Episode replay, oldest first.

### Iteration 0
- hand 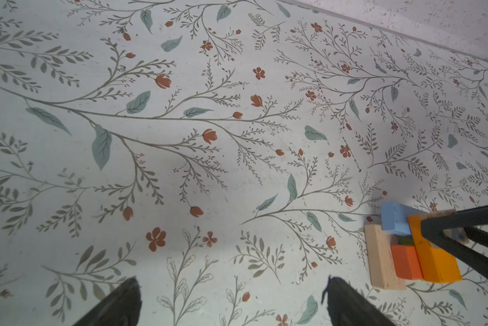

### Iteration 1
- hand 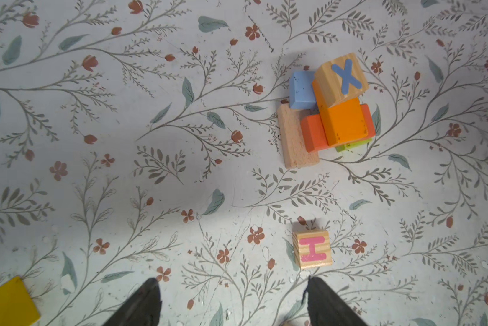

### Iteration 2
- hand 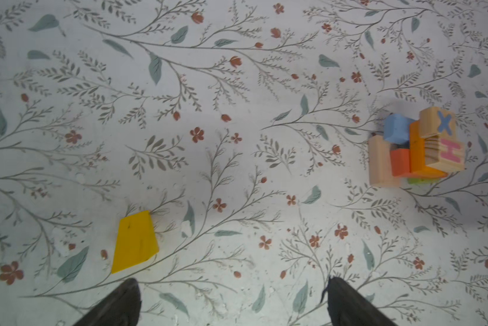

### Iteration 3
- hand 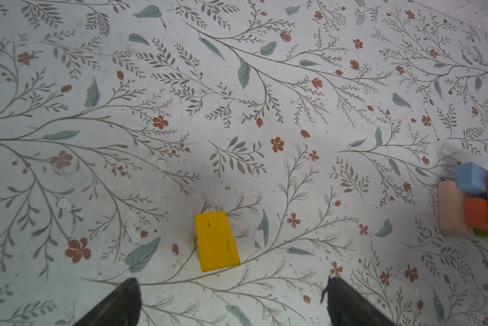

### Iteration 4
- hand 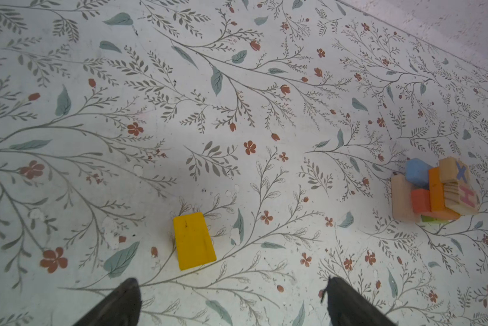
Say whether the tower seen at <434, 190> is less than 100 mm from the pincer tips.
no
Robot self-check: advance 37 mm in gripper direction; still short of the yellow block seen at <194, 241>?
yes
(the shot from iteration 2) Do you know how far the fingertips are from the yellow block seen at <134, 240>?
That's about 120 mm.
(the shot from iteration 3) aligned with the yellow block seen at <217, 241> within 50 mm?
yes
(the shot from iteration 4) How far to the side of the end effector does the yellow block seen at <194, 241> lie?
My estimate is 35 mm left.
